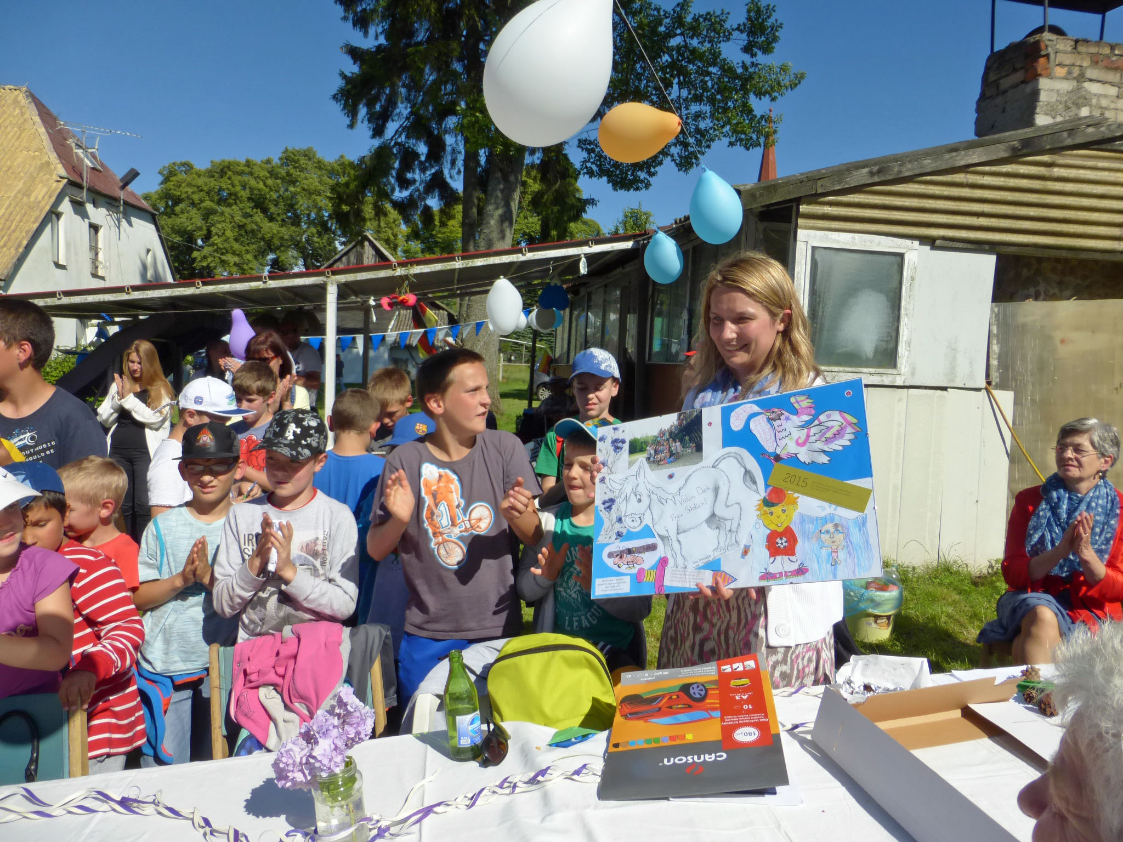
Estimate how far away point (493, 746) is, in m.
1.655
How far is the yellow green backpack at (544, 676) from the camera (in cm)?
185.1
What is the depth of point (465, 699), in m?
1.692
